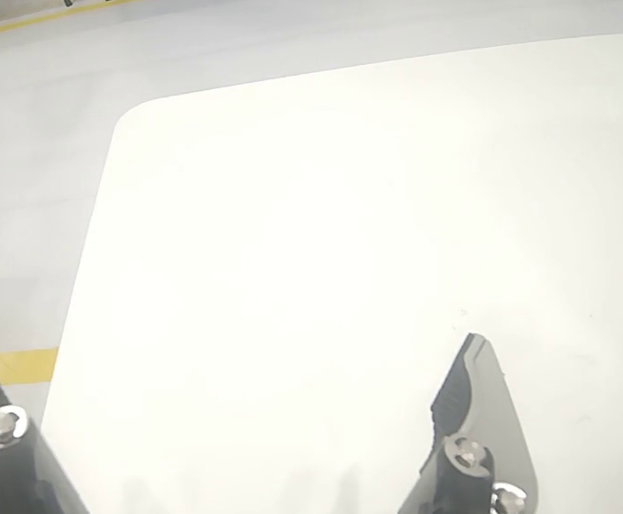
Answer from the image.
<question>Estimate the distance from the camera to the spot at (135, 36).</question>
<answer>Around 7.9 ft.</answer>
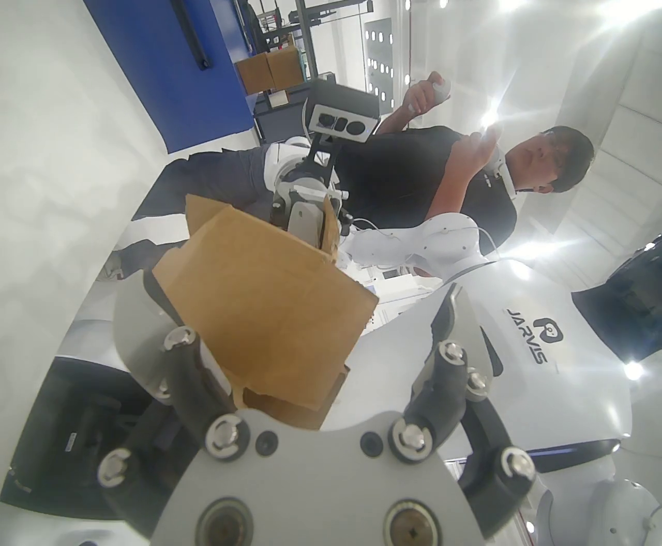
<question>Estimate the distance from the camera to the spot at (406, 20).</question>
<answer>Around 17.1 ft.</answer>
